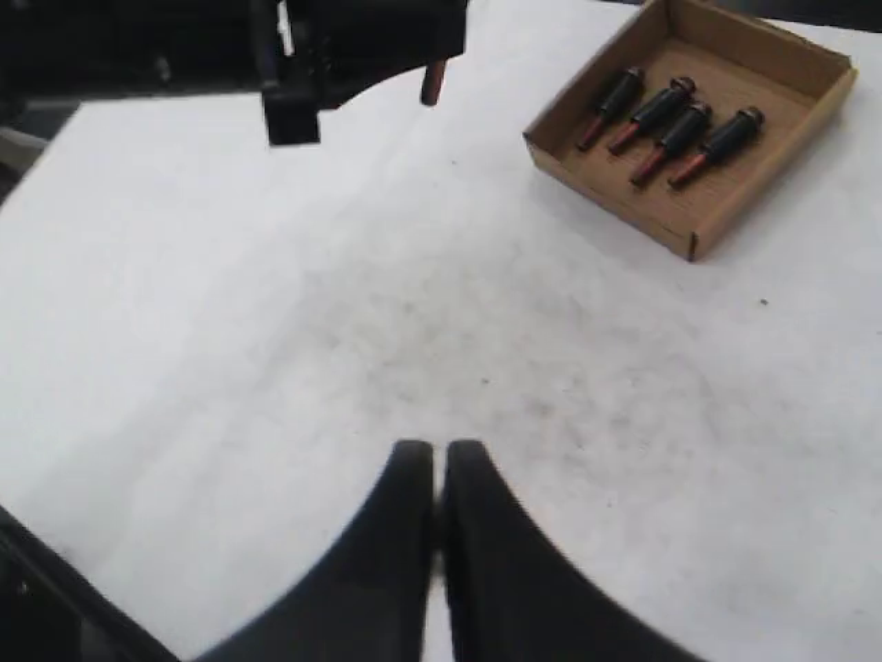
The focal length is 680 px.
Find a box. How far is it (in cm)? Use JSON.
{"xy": [742, 61], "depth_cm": 49.2}
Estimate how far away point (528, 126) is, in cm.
49.2
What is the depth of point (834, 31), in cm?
48.0
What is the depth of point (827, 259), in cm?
42.4
